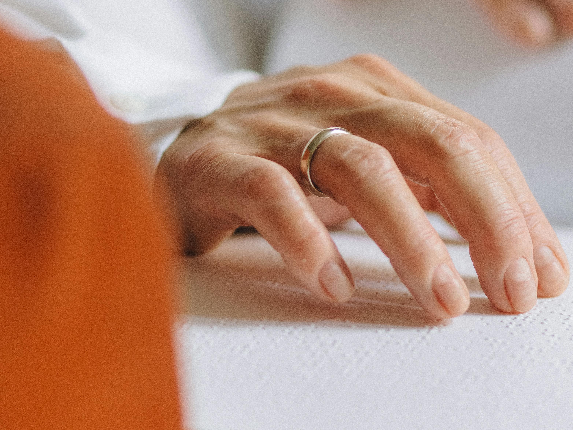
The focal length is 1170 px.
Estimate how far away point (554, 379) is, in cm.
31.3
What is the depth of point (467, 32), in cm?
51.9
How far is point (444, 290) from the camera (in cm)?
33.5
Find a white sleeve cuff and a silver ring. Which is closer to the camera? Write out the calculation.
White sleeve cuff: at (179, 109), depth ~ 41.1 cm
Silver ring: at (312, 153), depth ~ 35.7 cm
Compare the depths: 35.7 < 41.1
Answer: silver ring
